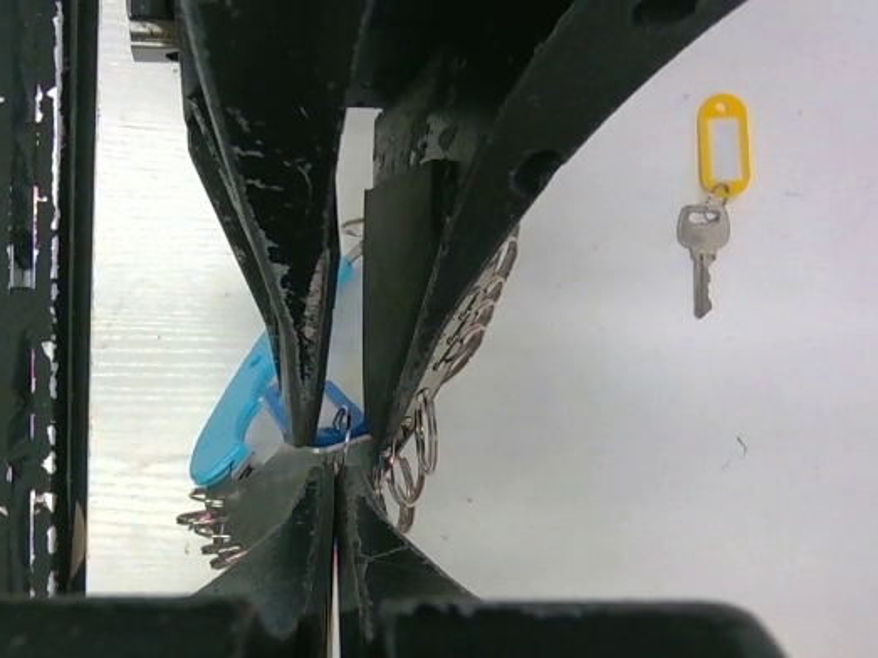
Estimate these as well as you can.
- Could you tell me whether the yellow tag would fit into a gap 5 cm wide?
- Yes
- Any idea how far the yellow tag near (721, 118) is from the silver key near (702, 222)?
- About 4.9 cm
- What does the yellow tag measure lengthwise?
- About 4.8 cm
